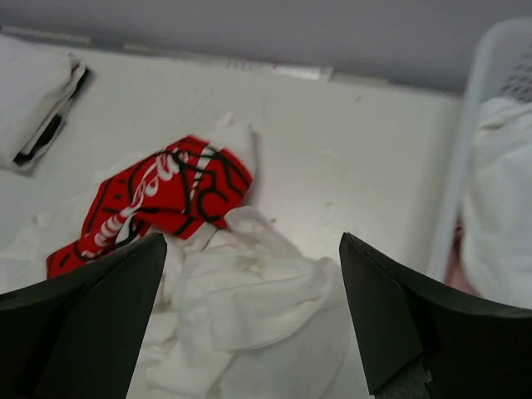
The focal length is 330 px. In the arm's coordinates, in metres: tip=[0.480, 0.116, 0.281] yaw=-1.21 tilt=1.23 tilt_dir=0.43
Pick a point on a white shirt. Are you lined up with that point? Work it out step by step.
White shirt: at (499, 208)
Where the gripper would land if it went straight down: (293, 278)
Gap right in the image ≈ 0.176 m
Gap up in the image ≈ 0.053 m
Image right, in the arm's axes = (cos(yaw), sin(yaw)) = (cos(-1.21), sin(-1.21)) = (0.353, -0.936)
Image up, in the arm's axes = (-sin(yaw), cos(yaw)) = (0.936, 0.353)
Move = gap right × image right + gap up × image up = 0.176 × (0.353, -0.936) + 0.053 × (0.936, 0.353) = (0.112, -0.146) m
Goal = tip + move = (0.480, 0.116) + (0.112, -0.146) = (0.592, -0.030) m
Length of the move = √(0.112² + (-0.146)²) = 0.184 m
Lined up (within 0.02 m)? 0.184 ≥ 0.02, so no
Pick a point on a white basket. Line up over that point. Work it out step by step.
White basket: at (465, 166)
Where the gripper would land if it went straight down: (293, 278)
Gap right in the image ≈ 0.164 m
Gap up in the image ≈ 0.101 m
Image right, in the arm's axes = (cos(yaw), sin(yaw)) = (cos(-1.21), sin(-1.21)) = (0.353, -0.936)
Image up, in the arm's axes = (-sin(yaw), cos(yaw)) = (0.936, 0.353)
Move = gap right × image right + gap up × image up = 0.164 × (0.353, -0.936) + 0.101 × (0.936, 0.353) = (0.152, -0.118) m
Goal = tip + move = (0.480, 0.116) + (0.152, -0.118) = (0.632, -0.002) m
Length of the move = √(0.152² + (-0.118)²) = 0.192 m
Already lined up (within 0.02 m)? 0.192 ≥ 0.02, so no
